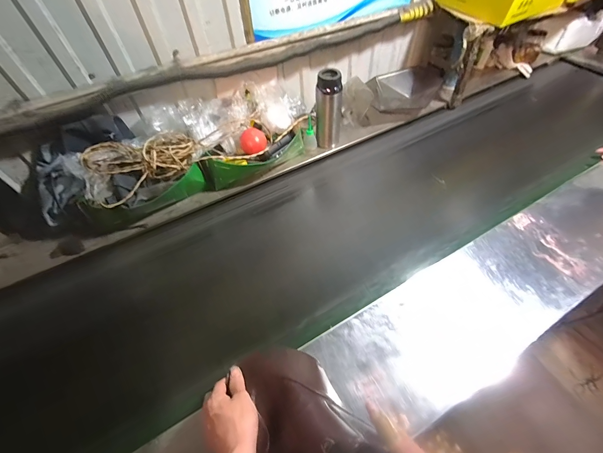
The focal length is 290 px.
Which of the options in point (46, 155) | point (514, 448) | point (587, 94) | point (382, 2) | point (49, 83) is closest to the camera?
point (49, 83)

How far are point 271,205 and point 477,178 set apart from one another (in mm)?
804

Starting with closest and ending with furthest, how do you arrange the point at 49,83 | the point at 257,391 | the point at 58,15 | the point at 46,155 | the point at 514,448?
the point at 257,391 → the point at 58,15 → the point at 49,83 → the point at 46,155 → the point at 514,448

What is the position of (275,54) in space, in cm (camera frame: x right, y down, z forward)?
(-7.5, -48.6, 80.7)

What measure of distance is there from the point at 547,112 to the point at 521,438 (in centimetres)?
133.9

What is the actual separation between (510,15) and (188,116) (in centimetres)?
96.5

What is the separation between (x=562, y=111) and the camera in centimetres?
106.7

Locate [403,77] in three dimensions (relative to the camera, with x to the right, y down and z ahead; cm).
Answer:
(40.8, -59.5, 114.7)

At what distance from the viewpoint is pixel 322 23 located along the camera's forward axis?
0.83 metres

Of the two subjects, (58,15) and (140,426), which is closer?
(140,426)

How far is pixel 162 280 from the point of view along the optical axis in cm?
59.9

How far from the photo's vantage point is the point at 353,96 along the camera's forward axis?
38.94 inches

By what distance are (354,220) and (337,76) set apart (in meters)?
0.46

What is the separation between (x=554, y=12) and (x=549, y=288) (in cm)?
86.9

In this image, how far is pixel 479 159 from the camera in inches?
43.72

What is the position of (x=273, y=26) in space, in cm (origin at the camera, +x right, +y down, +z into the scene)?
(-7.8, -54.7, 78.6)

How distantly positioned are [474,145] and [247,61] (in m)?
0.90

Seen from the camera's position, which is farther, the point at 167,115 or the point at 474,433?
the point at 474,433

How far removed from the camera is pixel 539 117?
1.08 meters

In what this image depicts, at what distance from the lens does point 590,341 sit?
1240mm

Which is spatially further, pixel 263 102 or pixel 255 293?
pixel 263 102

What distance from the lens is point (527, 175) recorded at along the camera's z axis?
1.04 meters

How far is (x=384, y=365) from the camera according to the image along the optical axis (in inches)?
22.08
